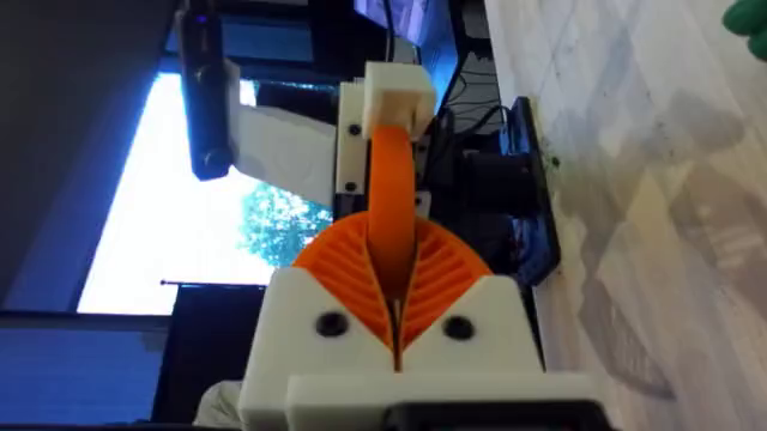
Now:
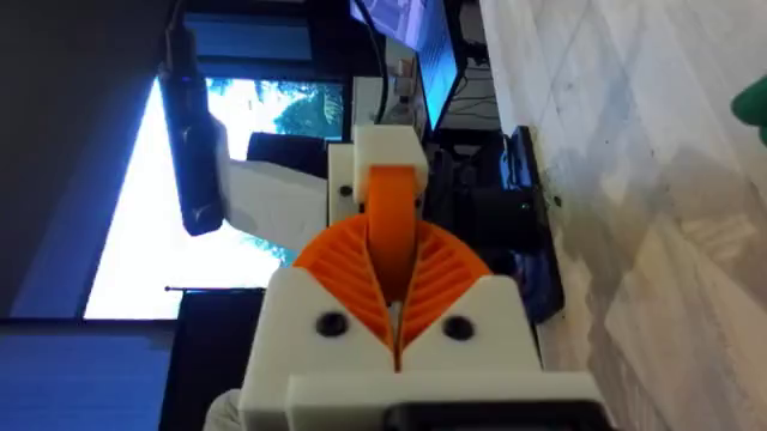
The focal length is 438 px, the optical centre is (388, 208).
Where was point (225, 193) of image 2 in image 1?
[235, 136]
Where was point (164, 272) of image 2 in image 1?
[161, 265]
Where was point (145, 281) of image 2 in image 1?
[142, 274]
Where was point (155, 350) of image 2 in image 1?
[148, 346]
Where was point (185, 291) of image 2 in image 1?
[180, 285]
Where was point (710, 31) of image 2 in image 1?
out of view
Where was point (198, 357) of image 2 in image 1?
[192, 351]
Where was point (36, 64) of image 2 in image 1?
[38, 58]
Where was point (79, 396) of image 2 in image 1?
[70, 390]
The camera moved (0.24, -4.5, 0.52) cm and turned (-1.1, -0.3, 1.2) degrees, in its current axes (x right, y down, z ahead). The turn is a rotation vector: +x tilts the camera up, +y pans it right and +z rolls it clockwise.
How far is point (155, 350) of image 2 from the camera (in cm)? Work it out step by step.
Match in image 1: (148, 346)
Lens distortion: small
With the camera's turn undone = (148, 346) rotated by (1.1, 0.3, -1.2) degrees = (155, 341)
Parallax in y = 341 - 350 = -9 px, too small to triangulate
Depth ≈ 232.3 cm
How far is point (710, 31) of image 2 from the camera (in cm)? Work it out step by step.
Match in image 1: out of view, so can't triangulate
Depth ≈ 22.7 cm
